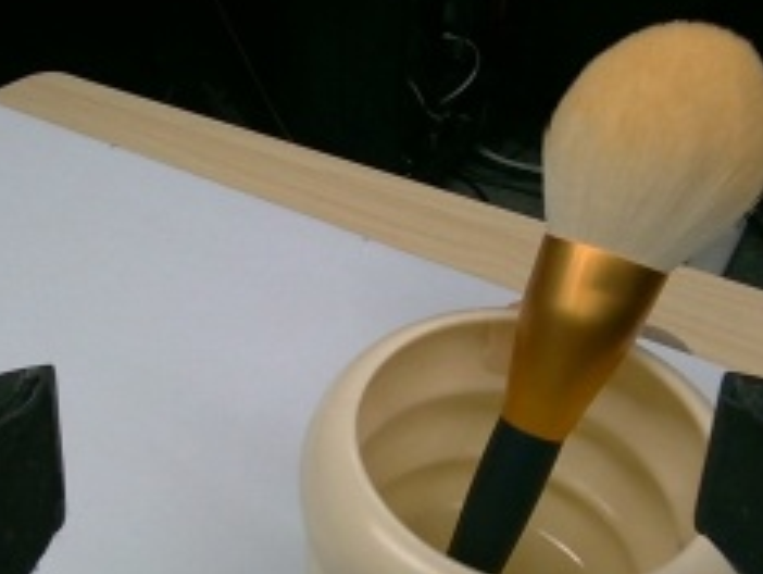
<question>Do you know how wide the copper ferrule @ 591,291 is?</question>
<answer>Approx. 2.3 cm</answer>
<question>How long is the copper ferrule @ 591,291 please?</question>
<answer>Approx. 4.5 cm</answer>
<question>For this image, determine the depth of the copper ferrule @ 591,291.</question>
<answer>Approx. 15.8 cm</answer>
